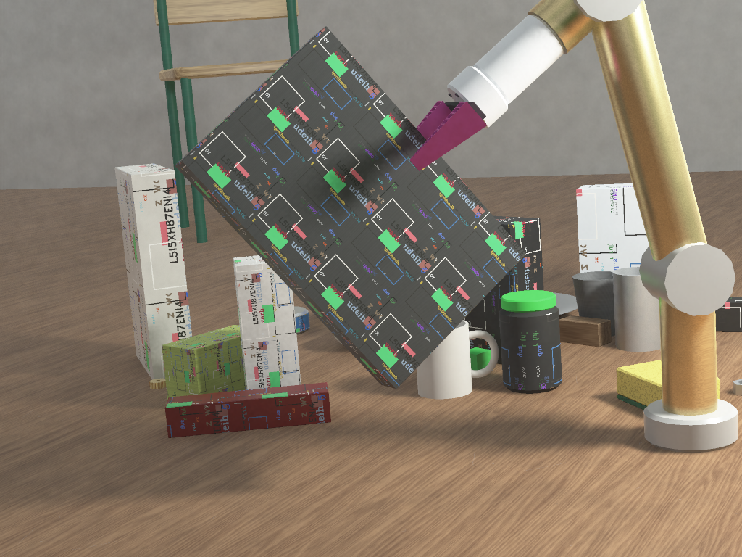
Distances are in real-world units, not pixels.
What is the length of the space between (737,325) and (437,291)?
2.320 feet

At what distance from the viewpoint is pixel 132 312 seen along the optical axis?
1.849m

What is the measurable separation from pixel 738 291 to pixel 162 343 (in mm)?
974

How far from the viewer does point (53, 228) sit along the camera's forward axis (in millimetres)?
3734

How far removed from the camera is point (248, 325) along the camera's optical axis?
148.8 centimetres

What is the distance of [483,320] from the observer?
165.5cm

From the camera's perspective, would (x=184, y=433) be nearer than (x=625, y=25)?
No

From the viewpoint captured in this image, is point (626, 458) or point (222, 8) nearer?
point (626, 458)

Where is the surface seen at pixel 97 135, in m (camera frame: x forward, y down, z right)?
(5.164, -0.626, -1.196)

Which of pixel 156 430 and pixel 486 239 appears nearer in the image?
pixel 486 239

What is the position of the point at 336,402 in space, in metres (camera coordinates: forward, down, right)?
(1.522, 0.159, -0.044)

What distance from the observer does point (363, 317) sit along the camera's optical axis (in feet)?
3.835

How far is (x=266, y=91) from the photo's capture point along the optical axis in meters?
1.141

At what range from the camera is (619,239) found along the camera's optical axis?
191.1 centimetres

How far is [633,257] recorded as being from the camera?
190.9cm

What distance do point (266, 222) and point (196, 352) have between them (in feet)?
1.400

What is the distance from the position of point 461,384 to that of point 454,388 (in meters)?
0.010
